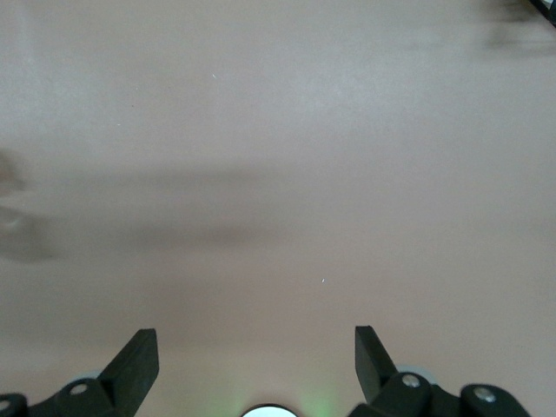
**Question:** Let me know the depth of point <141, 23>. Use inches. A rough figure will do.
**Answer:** 20 inches

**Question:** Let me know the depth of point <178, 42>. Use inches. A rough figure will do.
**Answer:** 20 inches

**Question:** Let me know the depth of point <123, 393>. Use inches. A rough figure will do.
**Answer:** 5 inches

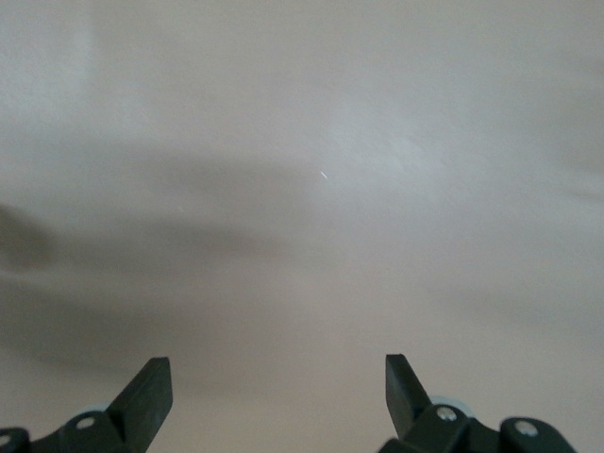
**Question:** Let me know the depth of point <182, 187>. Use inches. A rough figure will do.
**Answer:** 17 inches

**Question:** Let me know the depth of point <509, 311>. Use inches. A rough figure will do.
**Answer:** 18 inches

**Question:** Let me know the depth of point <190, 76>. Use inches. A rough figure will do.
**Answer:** 16 inches

